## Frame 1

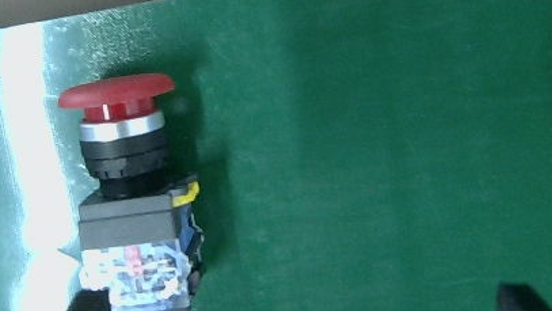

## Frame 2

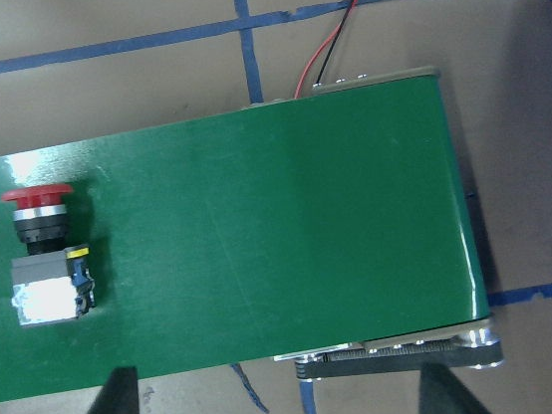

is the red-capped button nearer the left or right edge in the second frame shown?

left

